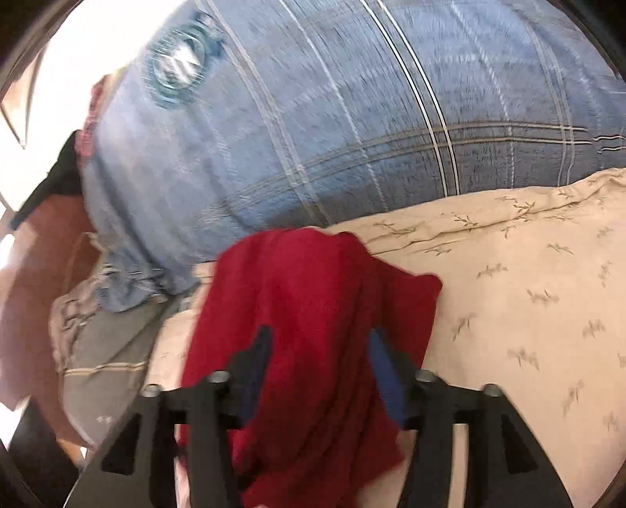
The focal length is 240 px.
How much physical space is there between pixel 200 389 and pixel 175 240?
0.379m

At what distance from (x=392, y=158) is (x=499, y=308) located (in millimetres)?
170

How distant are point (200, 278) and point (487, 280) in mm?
450

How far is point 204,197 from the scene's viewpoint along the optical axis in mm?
305

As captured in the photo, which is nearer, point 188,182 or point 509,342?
point 509,342

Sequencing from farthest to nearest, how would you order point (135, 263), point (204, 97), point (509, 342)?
point (135, 263), point (204, 97), point (509, 342)

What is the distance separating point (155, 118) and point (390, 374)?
0.416m

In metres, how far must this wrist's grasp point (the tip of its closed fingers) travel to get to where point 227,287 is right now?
0.095

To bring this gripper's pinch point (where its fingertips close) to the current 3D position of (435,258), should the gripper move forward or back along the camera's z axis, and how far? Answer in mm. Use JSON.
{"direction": "forward", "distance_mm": 60}

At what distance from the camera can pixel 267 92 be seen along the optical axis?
208 mm

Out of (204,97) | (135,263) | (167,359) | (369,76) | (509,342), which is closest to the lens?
(509,342)

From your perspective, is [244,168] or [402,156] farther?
[244,168]

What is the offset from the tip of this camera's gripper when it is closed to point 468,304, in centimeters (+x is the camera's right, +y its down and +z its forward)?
(10.9, -0.9, 2.0)

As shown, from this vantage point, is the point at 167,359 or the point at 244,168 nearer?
the point at 244,168

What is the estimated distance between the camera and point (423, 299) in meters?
0.153

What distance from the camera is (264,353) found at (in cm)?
9.8

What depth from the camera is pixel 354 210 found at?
0.267 metres

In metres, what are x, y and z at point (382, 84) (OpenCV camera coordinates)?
(0.061, -0.173, 0.174)

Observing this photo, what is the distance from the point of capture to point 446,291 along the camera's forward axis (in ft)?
0.545

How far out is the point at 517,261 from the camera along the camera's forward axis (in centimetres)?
14.0

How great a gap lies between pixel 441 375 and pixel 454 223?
13.9cm

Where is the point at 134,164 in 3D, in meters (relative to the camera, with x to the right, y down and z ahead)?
(-0.329, -0.185, 0.311)

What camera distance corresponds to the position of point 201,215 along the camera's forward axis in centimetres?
32.3

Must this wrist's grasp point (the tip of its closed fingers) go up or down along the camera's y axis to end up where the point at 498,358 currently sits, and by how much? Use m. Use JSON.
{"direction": "down", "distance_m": 0.022}

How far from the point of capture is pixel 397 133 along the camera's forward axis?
0.198 metres

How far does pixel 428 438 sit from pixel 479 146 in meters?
0.245

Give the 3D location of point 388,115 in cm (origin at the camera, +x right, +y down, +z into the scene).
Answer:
(6.8, -14.5, 19.0)
